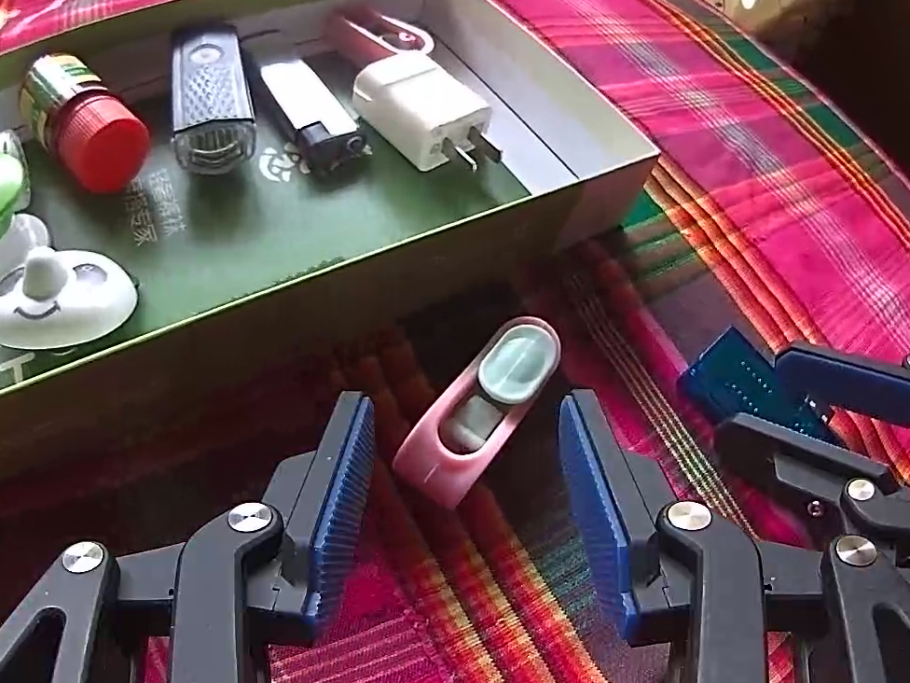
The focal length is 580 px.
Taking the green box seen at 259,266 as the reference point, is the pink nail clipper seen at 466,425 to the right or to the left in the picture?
right
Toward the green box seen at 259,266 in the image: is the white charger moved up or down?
down
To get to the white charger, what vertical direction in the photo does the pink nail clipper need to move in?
up
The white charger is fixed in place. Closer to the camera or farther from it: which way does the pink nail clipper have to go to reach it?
farther
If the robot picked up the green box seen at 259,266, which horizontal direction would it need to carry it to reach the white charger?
right
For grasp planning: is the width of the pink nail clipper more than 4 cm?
no
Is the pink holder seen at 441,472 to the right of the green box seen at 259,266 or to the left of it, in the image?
right
